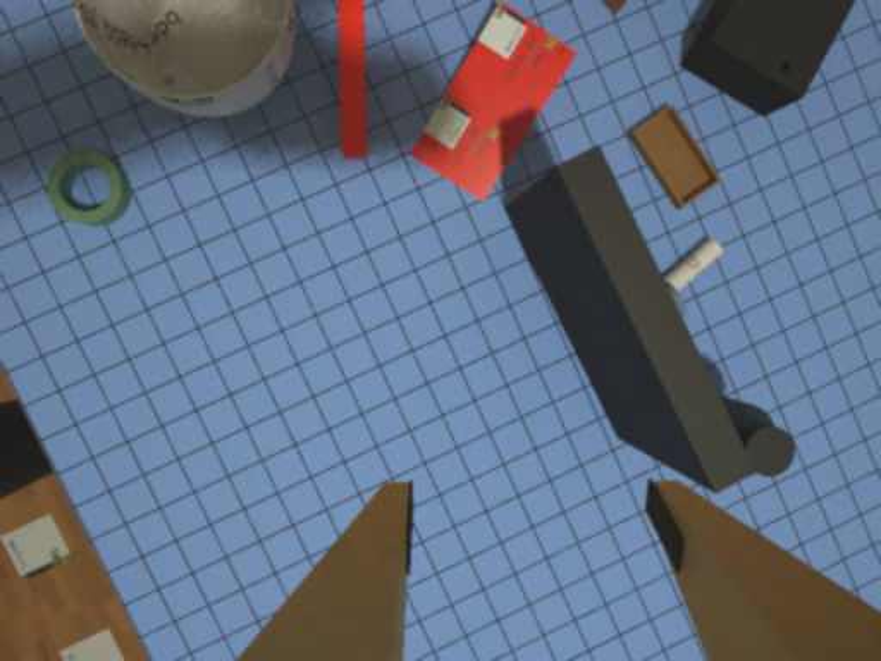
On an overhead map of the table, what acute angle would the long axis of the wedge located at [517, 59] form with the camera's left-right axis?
Around 58 deg.
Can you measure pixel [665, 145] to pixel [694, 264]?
Around 8.9 centimetres.
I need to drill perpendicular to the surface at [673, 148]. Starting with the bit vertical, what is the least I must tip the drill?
Around 0 deg.
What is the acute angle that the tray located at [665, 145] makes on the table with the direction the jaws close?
Around 55 deg.
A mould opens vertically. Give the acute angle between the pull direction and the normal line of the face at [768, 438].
Around 1 deg.
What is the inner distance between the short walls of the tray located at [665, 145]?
Around 6.1 centimetres.
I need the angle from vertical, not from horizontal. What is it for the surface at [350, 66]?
Around 90 deg.
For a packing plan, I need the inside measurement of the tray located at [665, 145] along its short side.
Around 3.0 centimetres.
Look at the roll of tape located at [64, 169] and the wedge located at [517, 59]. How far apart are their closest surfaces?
Around 19.3 centimetres.
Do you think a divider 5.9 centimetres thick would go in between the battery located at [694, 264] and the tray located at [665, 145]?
No.
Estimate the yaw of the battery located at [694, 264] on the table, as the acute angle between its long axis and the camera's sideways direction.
Around 41 deg.
